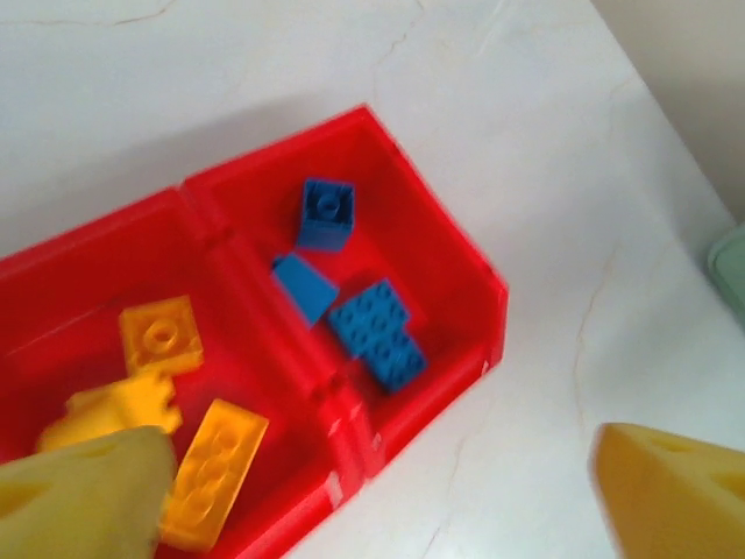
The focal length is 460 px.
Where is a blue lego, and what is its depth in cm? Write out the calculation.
Pixel: (327, 224)
Edges: (323, 249), (332, 182)
Size in pixels = √((332 - 323)² + (249 - 182)²) = 68 px
Actual size ≈ 4.4 cm
Distance from the camera = focal length · actual size / size in pixels = 460 · 4.4 / 68 = 29.8 cm
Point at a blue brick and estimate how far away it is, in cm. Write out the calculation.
Pixel: (376, 313)
Edges: (355, 297), (381, 337)
Size in pixels = √((381 - 355)² + (337 - 297)²) = 48 px
Actual size ≈ 3.0 cm
Distance from the camera = focal length · actual size / size in pixels = 460 · 3.0 / 48 = 28.8 cm
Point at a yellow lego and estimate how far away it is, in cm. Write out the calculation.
Pixel: (221, 453)
Edges: (180, 465), (238, 491)
Size in pixels = √((238 - 180)² + (491 - 465)²) = 64 px
Actual size ≈ 3.2 cm
Distance from the camera = focal length · actual size / size in pixels = 460 · 3.2 / 64 = 23.0 cm
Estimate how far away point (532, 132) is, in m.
0.44
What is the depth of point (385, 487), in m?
0.28
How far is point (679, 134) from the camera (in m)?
0.56
